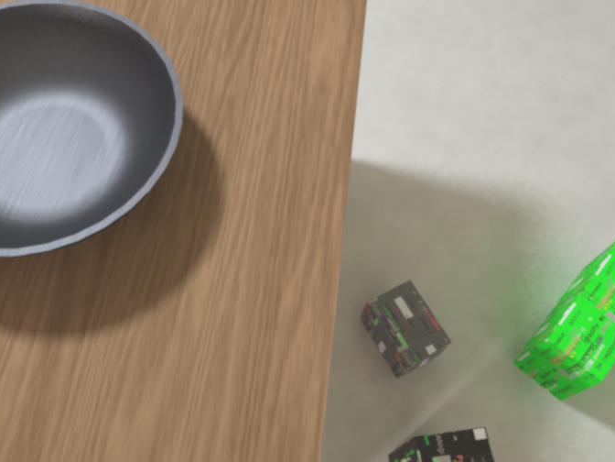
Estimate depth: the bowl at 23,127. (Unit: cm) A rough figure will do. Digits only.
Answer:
29
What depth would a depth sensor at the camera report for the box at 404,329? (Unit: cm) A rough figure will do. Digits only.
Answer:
72
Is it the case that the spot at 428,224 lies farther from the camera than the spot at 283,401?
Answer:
Yes
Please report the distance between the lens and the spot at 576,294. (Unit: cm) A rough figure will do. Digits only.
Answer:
73
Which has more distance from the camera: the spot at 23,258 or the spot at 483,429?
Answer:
spot at 483,429
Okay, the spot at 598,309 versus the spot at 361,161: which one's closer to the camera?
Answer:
spot at 598,309
